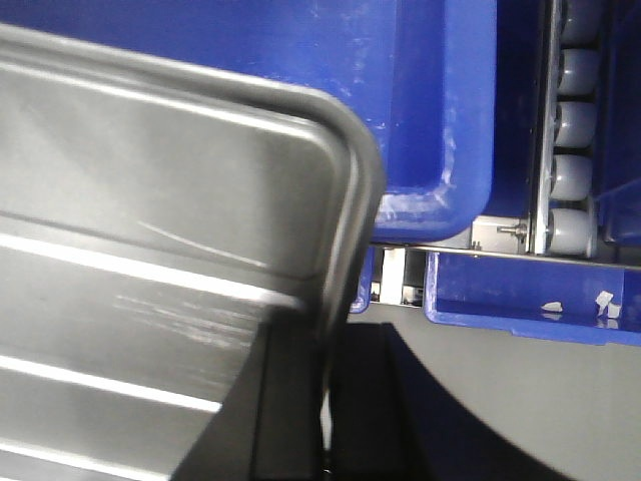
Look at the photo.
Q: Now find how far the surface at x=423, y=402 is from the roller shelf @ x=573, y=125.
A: roughly 0.290 metres
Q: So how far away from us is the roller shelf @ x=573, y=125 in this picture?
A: roughly 0.315 metres
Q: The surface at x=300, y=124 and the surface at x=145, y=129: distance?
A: roughly 0.038 metres
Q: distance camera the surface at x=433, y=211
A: roughly 0.158 metres
